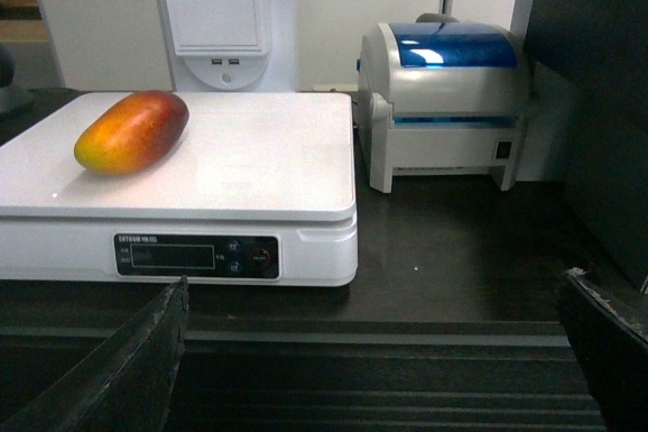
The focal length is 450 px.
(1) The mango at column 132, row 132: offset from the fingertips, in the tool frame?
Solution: Left 6.8 in, down 2.9 in and forward 10.5 in.
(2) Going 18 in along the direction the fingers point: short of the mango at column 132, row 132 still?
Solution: Nope.
